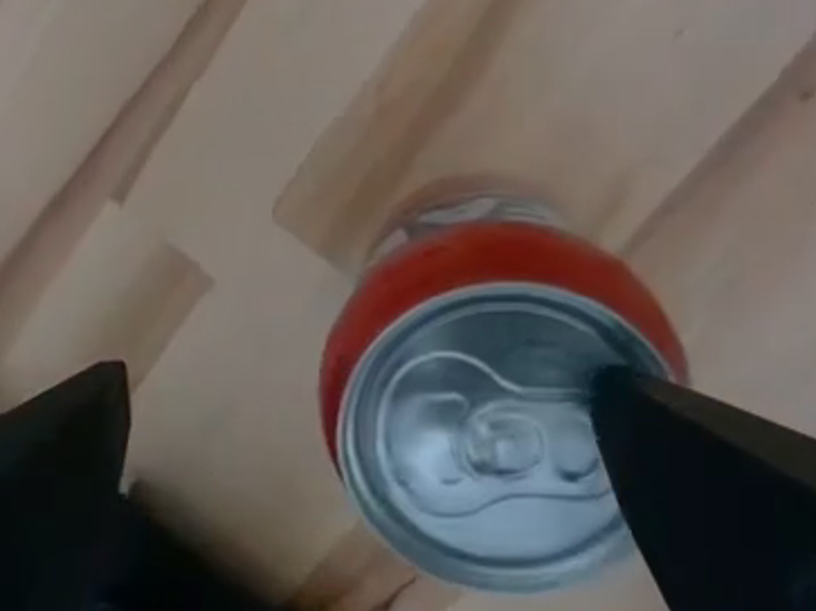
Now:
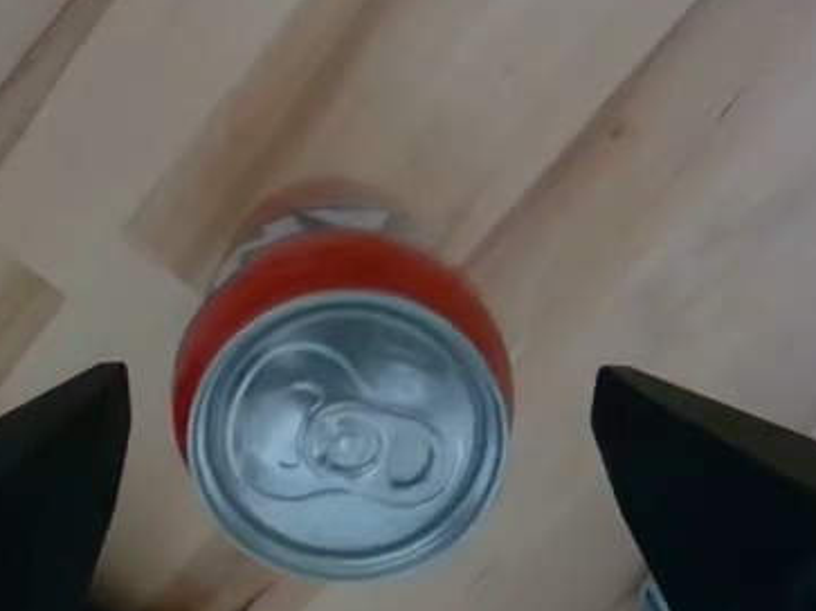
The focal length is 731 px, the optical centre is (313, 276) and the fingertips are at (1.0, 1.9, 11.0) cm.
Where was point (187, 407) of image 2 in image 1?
[338, 399]
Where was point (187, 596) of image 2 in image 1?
[331, 586]
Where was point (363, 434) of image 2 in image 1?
[521, 434]
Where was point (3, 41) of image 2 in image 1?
[153, 31]
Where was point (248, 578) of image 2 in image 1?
[390, 571]
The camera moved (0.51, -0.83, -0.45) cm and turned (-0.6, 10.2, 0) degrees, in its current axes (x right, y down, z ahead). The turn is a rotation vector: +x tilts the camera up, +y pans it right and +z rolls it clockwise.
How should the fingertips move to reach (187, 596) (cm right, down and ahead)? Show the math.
In image 1: (331, 586)
Lens distortion: small, but there's too little parallax to triangulate reliably
Depth ≈ 27.0 cm
Right of the camera = (x - centre x) · depth / focal length = (187 - 313) · 27.0 / 731 = -4.7 cm
Down from the camera = (y - centre y) · depth / focal length = (596 - 276) · 27.0 / 731 = 11.8 cm
From the fingertips = (right, down, depth) - fingertips = (-4.7, 11.8, 27.0) - (1.0, 1.9, 11.0) = (-5.7, 9.9, 16.0) cm
Would closing now pinch that exact spot? no
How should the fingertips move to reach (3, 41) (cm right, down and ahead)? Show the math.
In image 1: (153, 31)
Lens distortion: small
Corrected for the turn = (153, 31) rotated by (0.6, -10.2, 0) degrees = (9, 8)
Parallax in y = 8 - 41 = -33 px
Pixels from centre = 8 - 276 = -268 px
Depth = (focal length · move down - pixels from centre · move ahead) / parallax = (731 · (-0.83) - (-268) · (-0.45)) / (-33) = (-606.73 - 120.6) / (-33) = -727.33 / (-33) = 22.0 cm
Right of the camera ≈ -9.5 cm
Down from the camera ≈ -7.2 cm
From the fingertips = (right, down, depth) - fingertips = (-9.5, -7.2, 22.0) - (1.0, 1.9, 11.0) = (-10.5, -9.1, 11.0) cm
Would closing now pinch that exact spot? no
